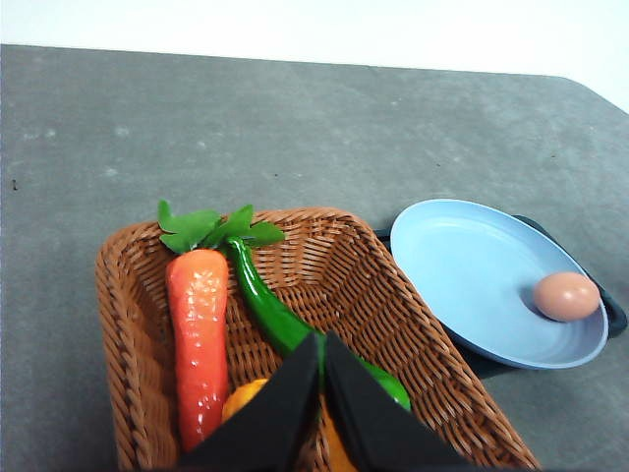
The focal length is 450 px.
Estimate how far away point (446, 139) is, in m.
0.66
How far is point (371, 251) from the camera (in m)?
0.35
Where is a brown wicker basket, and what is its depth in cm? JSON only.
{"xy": [332, 272], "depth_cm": 36.7}
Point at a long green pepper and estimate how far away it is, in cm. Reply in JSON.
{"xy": [282, 326], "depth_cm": 30.3}
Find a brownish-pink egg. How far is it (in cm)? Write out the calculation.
Position in the image: (564, 295)
Opposite edges: (566, 272), (566, 321)
Size in the image = 321 - 272 = 49 px
Actual size ~ 4.3 cm
Depth = focal length * actual size / size in the image = 450 * 4.3 / 49 = 39.5 cm
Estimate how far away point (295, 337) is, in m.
0.30
